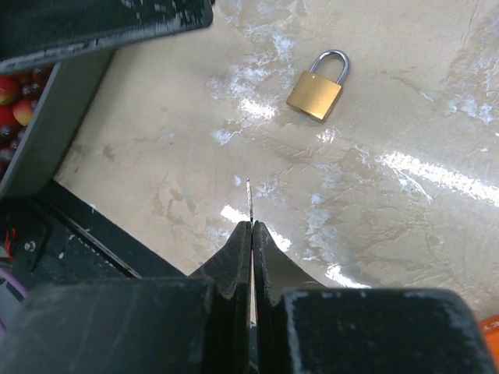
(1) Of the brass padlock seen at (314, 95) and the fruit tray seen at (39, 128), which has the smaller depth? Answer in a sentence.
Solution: The brass padlock seen at (314, 95) and the fruit tray seen at (39, 128) differ in depth, and the closer of them is the brass padlock.
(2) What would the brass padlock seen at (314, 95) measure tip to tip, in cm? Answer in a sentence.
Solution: Measured end to end, the brass padlock seen at (314, 95) is approximately 6.1 cm.
